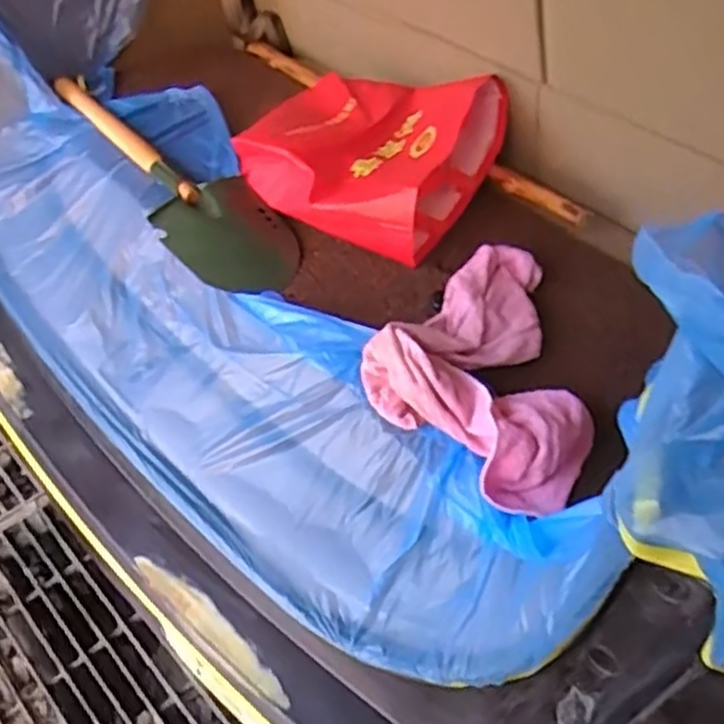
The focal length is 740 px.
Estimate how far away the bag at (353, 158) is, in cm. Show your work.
Edges: (233, 144), (503, 144)
Actual size ≈ 40.5 cm
Size in the image = 503 − 233 = 270 px
Depth = focal length × actual size / size in the image = 740 × 40.5 / 270 = 111.0 cm
